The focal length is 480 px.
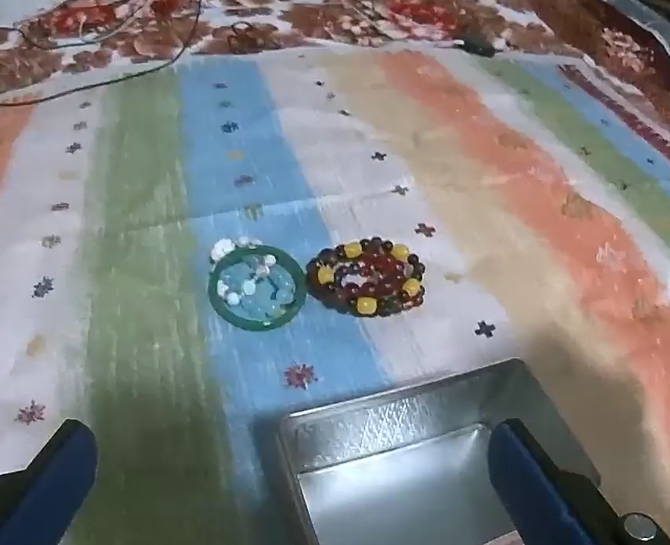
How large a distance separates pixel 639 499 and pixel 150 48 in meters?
0.891

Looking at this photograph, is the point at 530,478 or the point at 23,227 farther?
the point at 23,227

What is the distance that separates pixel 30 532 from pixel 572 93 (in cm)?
92.4

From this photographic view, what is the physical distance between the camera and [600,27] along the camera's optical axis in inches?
38.01

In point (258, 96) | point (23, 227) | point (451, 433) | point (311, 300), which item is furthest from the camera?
point (258, 96)

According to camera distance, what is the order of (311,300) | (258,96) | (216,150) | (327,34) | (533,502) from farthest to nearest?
1. (327,34)
2. (258,96)
3. (216,150)
4. (311,300)
5. (533,502)

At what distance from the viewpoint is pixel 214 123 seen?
55.4 cm

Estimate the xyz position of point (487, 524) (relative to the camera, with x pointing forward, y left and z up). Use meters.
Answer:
(0.245, -0.093, -0.145)

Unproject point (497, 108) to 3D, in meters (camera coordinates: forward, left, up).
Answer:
(0.648, -0.240, 0.238)

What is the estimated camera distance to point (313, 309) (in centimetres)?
36.1

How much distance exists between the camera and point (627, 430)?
290mm

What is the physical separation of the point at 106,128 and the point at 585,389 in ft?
1.913

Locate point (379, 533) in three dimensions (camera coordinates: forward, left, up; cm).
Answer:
(23.8, -2.7, -14.3)

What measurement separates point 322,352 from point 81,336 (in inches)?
6.95

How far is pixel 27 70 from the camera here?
2.202 ft

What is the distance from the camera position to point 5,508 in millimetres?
64

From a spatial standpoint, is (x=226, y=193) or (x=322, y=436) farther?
(x=226, y=193)

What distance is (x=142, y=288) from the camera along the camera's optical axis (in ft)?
1.169

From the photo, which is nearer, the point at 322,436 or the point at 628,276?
the point at 322,436

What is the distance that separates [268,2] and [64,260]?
737mm

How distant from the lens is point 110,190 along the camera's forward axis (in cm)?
44.7

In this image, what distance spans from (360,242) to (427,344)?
10.1 centimetres

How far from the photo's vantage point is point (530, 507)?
0.087 meters
